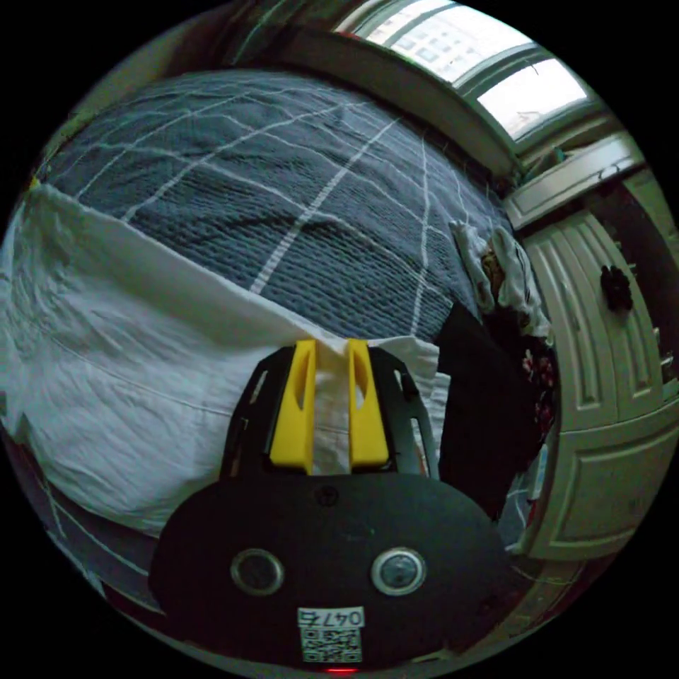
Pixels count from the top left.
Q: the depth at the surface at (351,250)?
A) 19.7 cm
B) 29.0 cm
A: B) 29.0 cm
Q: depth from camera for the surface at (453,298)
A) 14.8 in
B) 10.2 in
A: A) 14.8 in
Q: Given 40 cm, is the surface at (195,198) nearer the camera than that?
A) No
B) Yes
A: B) Yes
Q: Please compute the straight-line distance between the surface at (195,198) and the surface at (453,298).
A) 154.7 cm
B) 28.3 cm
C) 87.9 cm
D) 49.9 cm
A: D) 49.9 cm
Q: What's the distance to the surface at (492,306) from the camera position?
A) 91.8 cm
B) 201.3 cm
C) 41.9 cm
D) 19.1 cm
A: C) 41.9 cm
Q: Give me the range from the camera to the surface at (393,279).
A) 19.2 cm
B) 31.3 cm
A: B) 31.3 cm
